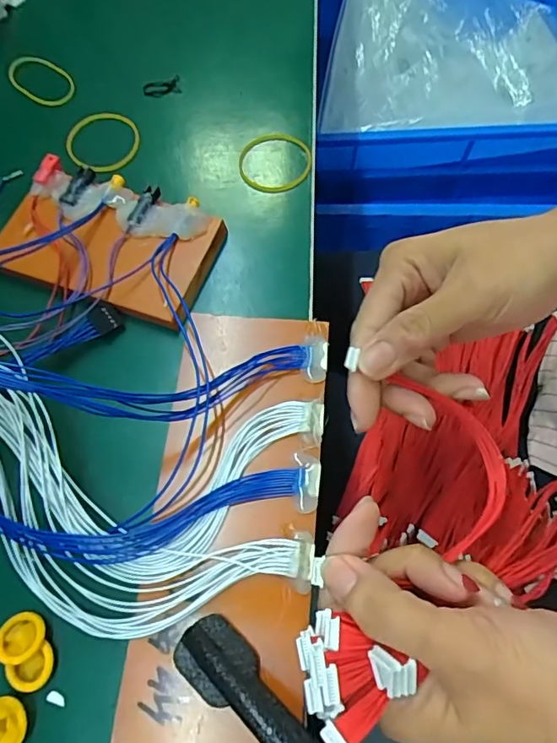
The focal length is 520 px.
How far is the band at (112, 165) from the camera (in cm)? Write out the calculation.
Edges: (64, 143), (140, 143)
Real size ≈ 4.9 cm
Size in pixels = 140 - 64 = 76 px
Depth = focal length * real size / size in pixels = 520 * 4.9 / 76 = 33.5 cm
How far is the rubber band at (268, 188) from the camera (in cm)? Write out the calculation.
Edges: (238, 163), (312, 163)
Real size ≈ 4.7 cm
Size in pixels = 312 - 238 = 74 px
Depth = focal length * real size / size in pixels = 520 * 4.7 / 74 = 33.0 cm
